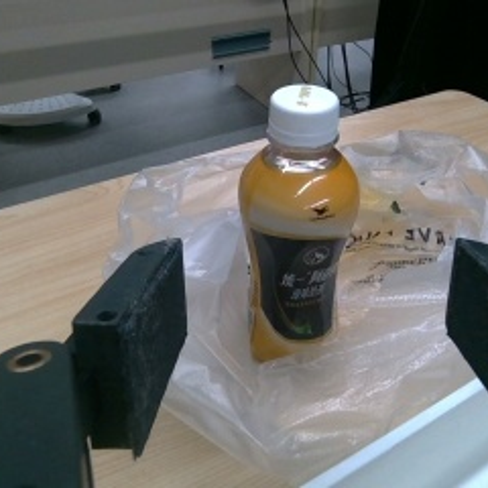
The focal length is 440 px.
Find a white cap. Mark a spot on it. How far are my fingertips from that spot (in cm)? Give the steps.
Where the fingertips would meet: pixel (308, 273), depth ≈ 11.4 cm
White cap: pixel (303, 104), depth ≈ 18.1 cm
Forward = object depth - fingertip depth = 18.1 - 11.4 = 6.7 cm
Right of the fingertips ≈ 0.4 cm
Down from the fingertips ≈ -6.5 cm
Straight-line distance = sqrt(forward^2 + right^2 + down^2) = sqrt(6.7^2 + 0.4^2 + (-6.5)^2) = 9.3 cm
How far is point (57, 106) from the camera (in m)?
1.650
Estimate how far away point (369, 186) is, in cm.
31.7
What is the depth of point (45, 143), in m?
1.670
